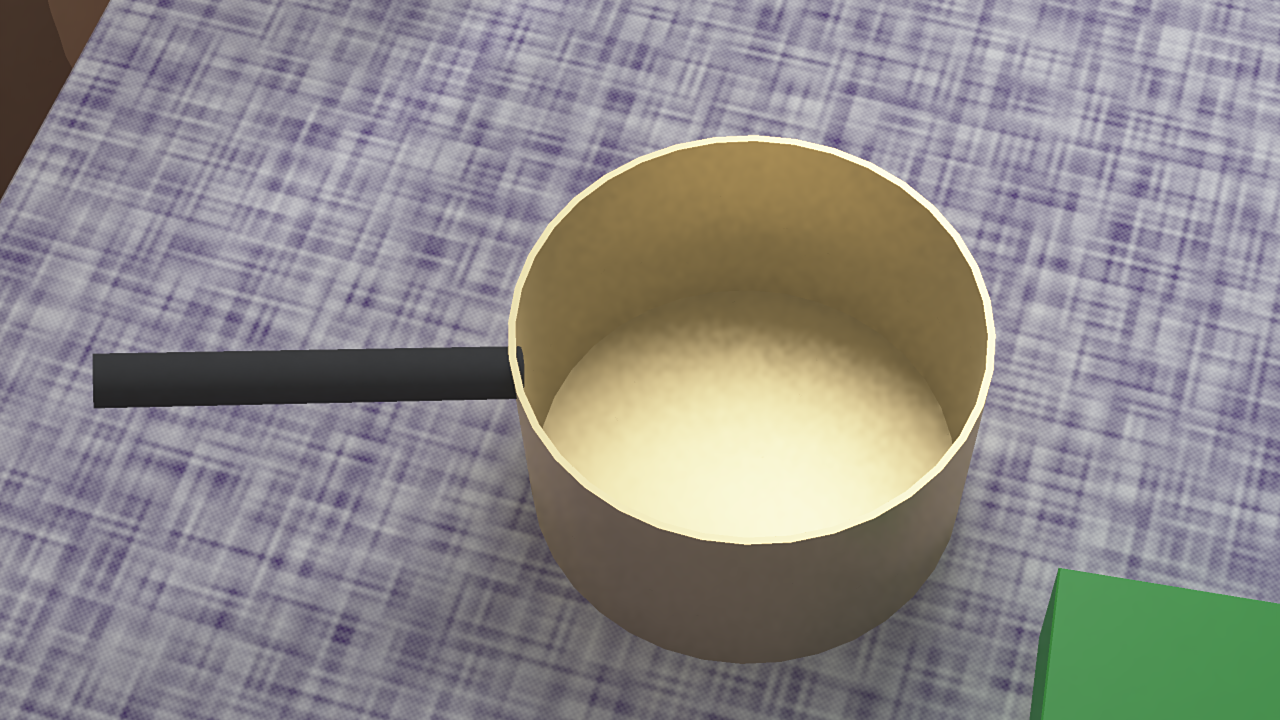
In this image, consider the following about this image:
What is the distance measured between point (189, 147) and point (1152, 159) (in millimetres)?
473

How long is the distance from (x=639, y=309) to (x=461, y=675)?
19.8 cm

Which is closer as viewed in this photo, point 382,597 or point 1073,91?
point 382,597

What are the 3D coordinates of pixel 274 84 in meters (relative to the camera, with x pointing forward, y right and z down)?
(1.204, -0.184, -0.139)

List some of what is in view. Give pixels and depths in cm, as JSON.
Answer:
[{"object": "pot", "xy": [704, 392], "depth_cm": 109.7}]

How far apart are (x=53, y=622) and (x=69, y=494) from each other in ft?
0.210

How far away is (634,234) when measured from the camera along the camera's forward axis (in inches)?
42.04

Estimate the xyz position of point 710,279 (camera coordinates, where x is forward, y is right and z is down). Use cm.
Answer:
(111.8, 3.3, -3.8)

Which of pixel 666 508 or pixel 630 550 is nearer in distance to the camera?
pixel 630 550

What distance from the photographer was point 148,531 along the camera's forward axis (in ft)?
3.506

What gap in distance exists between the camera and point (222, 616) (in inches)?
41.15

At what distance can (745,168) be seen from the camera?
1050 millimetres

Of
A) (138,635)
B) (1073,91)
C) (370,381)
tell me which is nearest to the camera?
(370,381)

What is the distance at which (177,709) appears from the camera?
1.022m

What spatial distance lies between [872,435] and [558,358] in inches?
5.76

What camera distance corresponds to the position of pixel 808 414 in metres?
1.090

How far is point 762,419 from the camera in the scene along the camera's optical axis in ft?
3.573

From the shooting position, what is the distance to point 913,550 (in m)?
0.994
